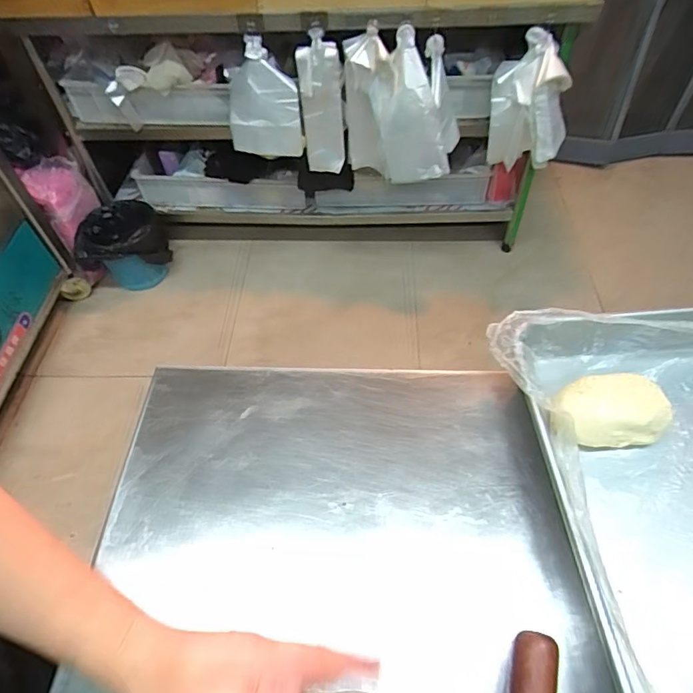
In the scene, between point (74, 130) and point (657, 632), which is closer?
point (657, 632)

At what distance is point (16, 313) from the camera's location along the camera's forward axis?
1411mm

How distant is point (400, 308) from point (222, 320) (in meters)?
0.604

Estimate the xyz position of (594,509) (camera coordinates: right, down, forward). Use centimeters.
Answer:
(19.6, 12.9, 38.9)

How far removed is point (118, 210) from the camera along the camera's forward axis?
66.61 inches

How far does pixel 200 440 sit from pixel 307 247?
1.496m

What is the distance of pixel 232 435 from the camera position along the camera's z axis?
44.1 centimetres

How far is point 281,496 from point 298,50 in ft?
3.864

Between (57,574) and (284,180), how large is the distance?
151.6 cm

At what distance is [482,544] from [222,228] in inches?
66.33

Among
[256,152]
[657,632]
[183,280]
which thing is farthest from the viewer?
[183,280]

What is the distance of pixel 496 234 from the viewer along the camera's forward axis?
6.023ft

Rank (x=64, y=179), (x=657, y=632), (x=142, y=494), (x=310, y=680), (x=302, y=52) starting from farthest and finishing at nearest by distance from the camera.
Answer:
(x=64, y=179) > (x=302, y=52) > (x=142, y=494) > (x=657, y=632) > (x=310, y=680)

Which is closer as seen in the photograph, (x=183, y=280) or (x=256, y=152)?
(x=256, y=152)

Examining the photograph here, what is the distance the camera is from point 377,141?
130.3cm

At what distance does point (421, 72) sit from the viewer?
1202mm

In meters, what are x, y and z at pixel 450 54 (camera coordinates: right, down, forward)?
(0.282, -0.789, 1.326)

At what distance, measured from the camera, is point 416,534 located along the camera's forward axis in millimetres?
389

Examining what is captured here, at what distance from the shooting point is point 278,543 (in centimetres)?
39.1

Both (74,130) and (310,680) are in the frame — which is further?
(74,130)

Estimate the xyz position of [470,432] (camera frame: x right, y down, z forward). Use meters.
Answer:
(0.109, 0.076, 0.434)

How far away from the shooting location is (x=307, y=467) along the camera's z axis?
421 mm

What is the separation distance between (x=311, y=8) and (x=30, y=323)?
1171mm
